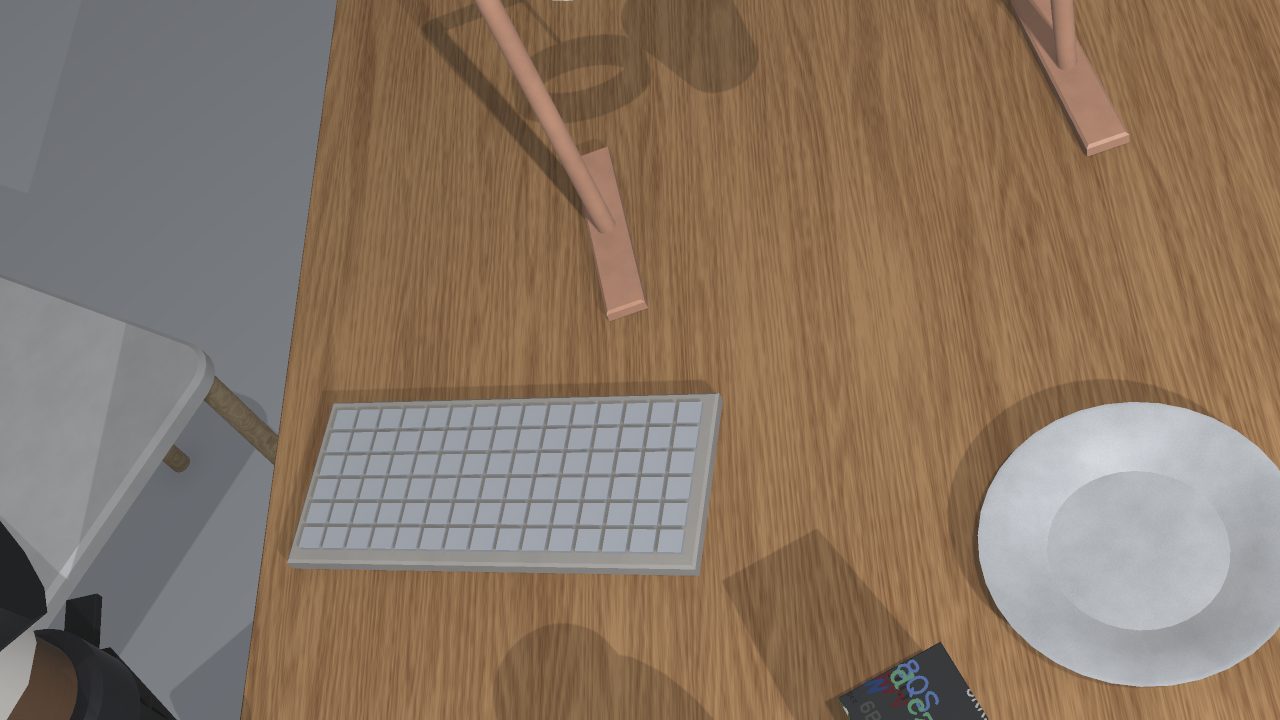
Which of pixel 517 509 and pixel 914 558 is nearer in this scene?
pixel 914 558

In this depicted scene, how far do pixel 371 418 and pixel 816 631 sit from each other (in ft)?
1.22

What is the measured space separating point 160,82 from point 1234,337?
215.8 centimetres

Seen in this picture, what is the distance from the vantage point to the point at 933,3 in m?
1.13

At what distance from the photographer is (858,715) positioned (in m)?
0.76

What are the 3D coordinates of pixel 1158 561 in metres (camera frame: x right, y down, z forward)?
(0.302, 0.117, 0.836)

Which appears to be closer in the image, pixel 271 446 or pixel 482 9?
pixel 482 9

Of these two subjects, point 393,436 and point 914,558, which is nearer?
point 914,558

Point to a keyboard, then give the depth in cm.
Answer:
(513, 485), 98.4 cm

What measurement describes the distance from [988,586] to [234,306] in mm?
1642

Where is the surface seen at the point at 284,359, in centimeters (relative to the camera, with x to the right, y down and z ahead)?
(-53.2, -0.1, 214.8)

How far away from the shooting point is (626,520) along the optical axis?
942 millimetres

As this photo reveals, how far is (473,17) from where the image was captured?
1283 millimetres

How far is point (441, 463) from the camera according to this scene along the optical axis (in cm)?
101.2

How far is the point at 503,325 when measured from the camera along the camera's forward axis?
1.08 m

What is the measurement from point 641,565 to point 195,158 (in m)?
1.77

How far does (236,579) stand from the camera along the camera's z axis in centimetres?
196.0

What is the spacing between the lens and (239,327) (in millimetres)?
2211
